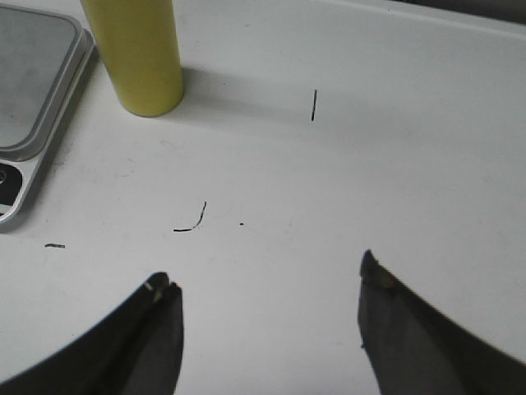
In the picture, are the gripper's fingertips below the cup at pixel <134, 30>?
yes
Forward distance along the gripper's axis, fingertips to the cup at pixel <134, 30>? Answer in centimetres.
approximately 20.9 cm
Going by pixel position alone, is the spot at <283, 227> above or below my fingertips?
above
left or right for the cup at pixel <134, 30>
left
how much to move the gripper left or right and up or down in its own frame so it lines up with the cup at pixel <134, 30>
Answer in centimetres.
9.3 cm left and 7.4 cm up
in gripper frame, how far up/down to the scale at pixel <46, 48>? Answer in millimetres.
59 mm up
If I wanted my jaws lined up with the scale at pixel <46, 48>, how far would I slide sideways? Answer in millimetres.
192 mm left
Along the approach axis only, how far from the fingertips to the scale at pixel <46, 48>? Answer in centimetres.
approximately 27.8 cm
